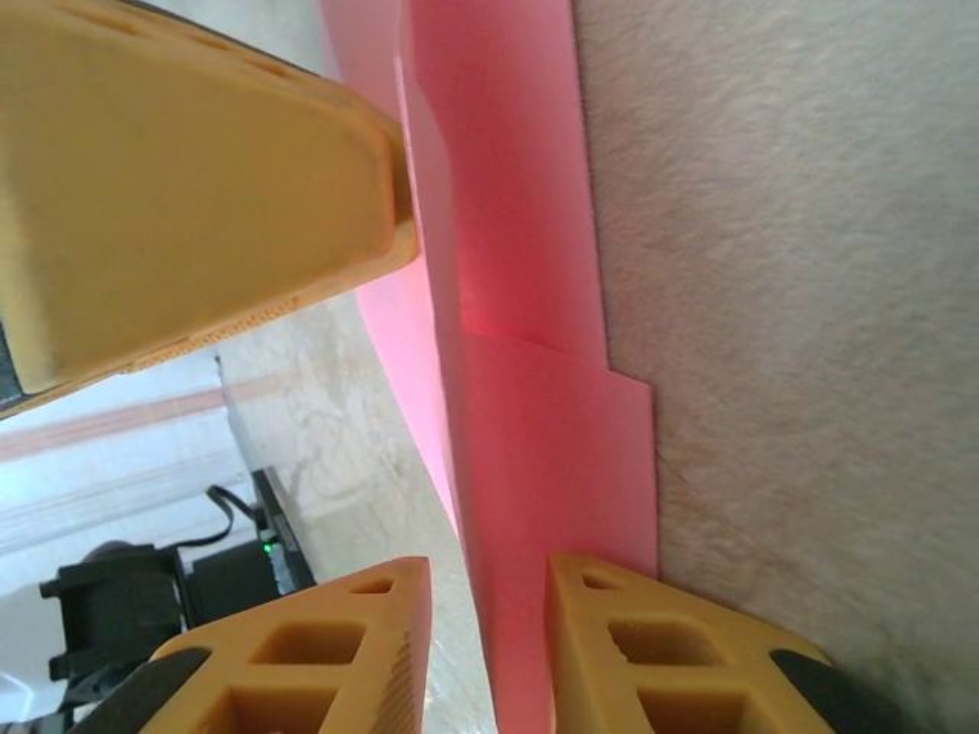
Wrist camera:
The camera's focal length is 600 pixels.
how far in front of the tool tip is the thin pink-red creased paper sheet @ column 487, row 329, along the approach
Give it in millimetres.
19 millimeters
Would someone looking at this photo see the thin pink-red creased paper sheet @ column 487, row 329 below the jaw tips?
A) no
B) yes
A) no
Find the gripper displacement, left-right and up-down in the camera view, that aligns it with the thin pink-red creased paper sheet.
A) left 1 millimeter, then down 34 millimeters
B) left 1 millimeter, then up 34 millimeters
B) left 1 millimeter, then up 34 millimeters
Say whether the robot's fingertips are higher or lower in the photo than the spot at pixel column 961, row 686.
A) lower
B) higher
B) higher
